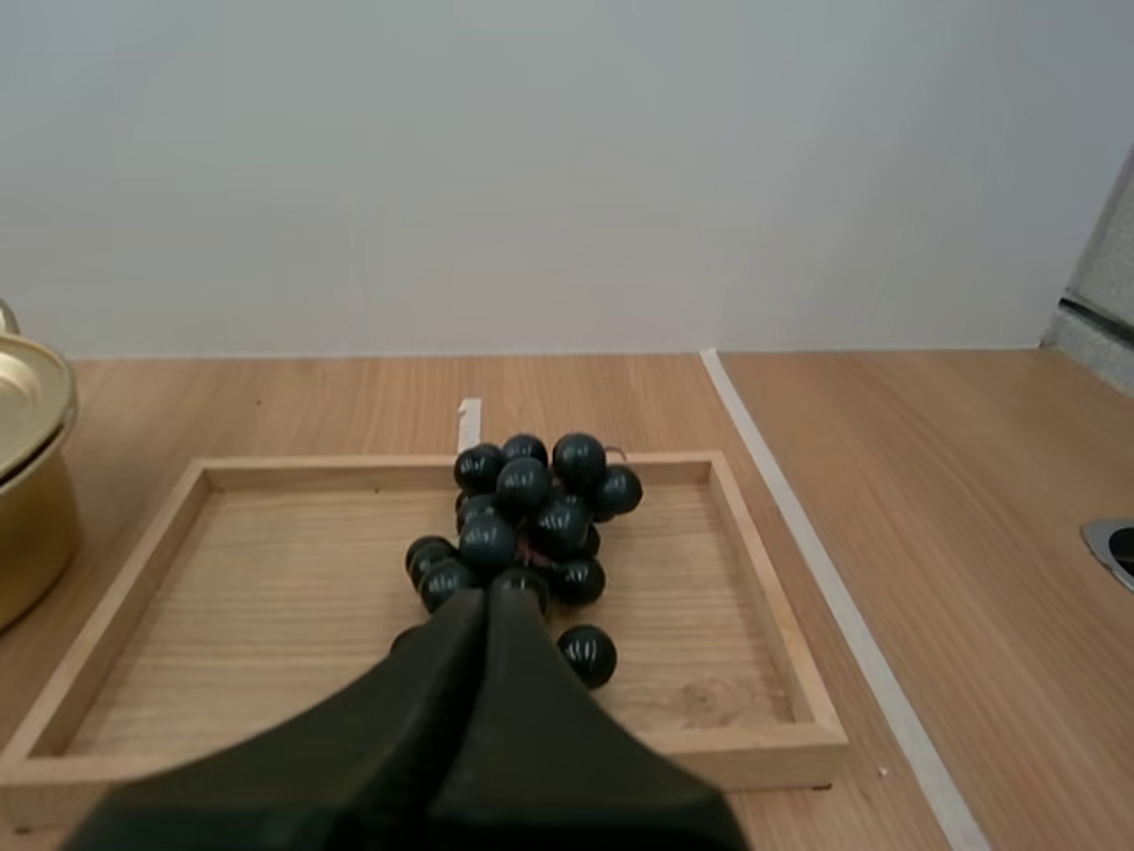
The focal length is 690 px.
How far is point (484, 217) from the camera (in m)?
0.428
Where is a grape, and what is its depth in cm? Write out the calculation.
Pixel: (530, 506)
Edges: (503, 467), (541, 505)
Size in pixels = √((541 − 503)² + (505 − 467)²) = 54 px
Actual size ≈ 2.1 cm
Depth = focal length × actual size / size in pixels = 690 × 2.1 / 54 = 26.8 cm
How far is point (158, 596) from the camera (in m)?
0.278
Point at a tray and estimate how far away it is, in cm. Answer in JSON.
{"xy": [231, 623], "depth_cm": 26.9}
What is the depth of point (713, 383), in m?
0.458
